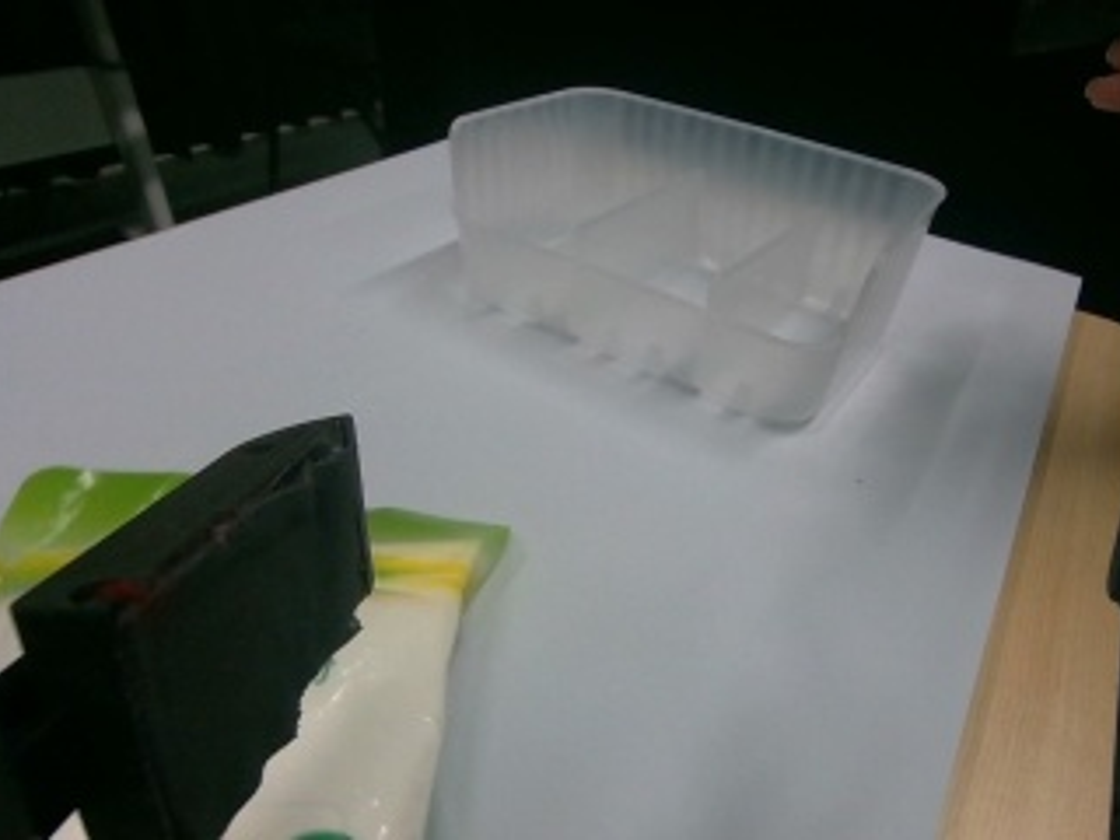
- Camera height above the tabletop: 21.5 cm
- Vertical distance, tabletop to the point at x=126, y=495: 3.0 cm
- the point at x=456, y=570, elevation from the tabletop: 2.5 cm
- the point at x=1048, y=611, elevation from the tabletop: 0.0 cm
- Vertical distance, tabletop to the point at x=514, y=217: 3.3 cm
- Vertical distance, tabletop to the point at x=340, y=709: 2.9 cm
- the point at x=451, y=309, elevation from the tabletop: 0.0 cm
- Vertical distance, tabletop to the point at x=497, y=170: 6.1 cm
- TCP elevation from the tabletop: 14.2 cm
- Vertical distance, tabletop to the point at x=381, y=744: 2.3 cm
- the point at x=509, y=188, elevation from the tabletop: 5.0 cm
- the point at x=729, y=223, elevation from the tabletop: 3.8 cm
